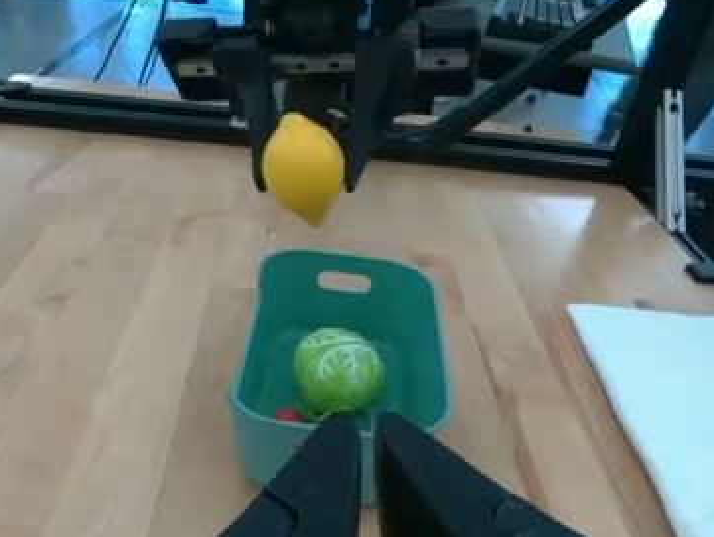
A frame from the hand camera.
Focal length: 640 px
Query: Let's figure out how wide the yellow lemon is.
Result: 1.7 in
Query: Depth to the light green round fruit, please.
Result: 13.1 in
